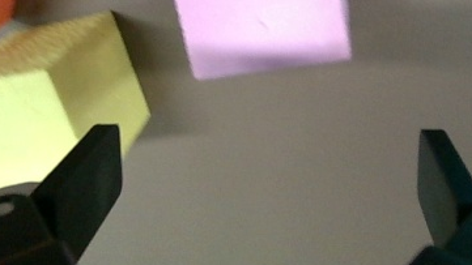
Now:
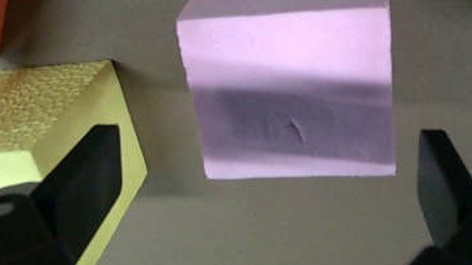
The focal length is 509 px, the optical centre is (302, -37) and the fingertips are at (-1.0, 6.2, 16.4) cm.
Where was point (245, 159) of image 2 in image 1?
[225, 54]
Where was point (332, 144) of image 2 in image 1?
[294, 34]
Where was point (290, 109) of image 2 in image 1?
[257, 6]
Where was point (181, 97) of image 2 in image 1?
[173, 37]
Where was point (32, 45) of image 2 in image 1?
[41, 4]
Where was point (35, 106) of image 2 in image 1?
[48, 45]
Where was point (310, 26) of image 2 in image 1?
out of view
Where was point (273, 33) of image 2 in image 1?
out of view
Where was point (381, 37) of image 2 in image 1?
out of view
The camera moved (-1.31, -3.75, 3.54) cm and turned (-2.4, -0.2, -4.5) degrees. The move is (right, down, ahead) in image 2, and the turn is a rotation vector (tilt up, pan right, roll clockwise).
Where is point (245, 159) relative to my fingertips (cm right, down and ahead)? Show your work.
Match in image 1: (225, 54)
Lens distortion: small
Without the rotation = (225, 54) rotated by (2.4, 0.2, 4.5) degrees = (221, 26)
Shift in y = 26 − 159 = -133 px
Pixels from centre = 26 − (-37) = 63 px
Depth = (focal length × move down − pixels from centre × move ahead) ÷ shift = (509 × (-3.75) − 63 × 3.54) ÷ (-133) = (-1908.75 − 223.02) ÷ (-133) = -2131.77 ÷ (-133) = 16.0 cm
Right of the camera = (x − centre x) × depth ÷ focal length = (245 − 302) × 16.0 ÷ 509 = -1.8 cm
Down from the camera = (y − centre y) × depth ÷ focal length = (159 − (-37)) × 16.0 ÷ 509 = 6.2 cm
Offset = (right, down, depth) − fingertips = (-1.8, 6.2, 16.0) − (-1.0, 6.2, 16.4) = (-0.8, 0.0, -0.4) cm
Between the fingers? yes
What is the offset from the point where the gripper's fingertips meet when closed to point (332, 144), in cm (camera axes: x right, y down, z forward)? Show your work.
Match in image 1: (294, 34)
Lens distortion: small
Without the rotation = (294, 34) rotated by (2.4, 0.2, 4.5) degrees = (291, 12)
Shift in y = 12 − 144 = -132 px
Pixels from centre = 12 − (-37) = 49 px
Depth = (focal length × move down − pixels from centre × move ahead) ÷ shift = (509 × (-3.75) − 49 × 3.54) ÷ (-132) = (-1908.75 − 173.46) ÷ (-132) = -2082.21 ÷ (-132) = 15.8 cm
Right of the camera = (x − centre x) × depth ÷ focal length = (332 − 302) × 15.8 ÷ 509 = 0.9 cm
Down from the camera = (y − centre y) × depth ÷ focal length = (144 − (-37)) × 15.8 ÷ 509 = 5.6 cm
Offset = (right, down, depth) − fingertips = (0.9, 5.6, 15.8) − (-1.0, 6.2, 16.4) = (1.9, -0.6, -0.6) cm
Between the fingers? yes
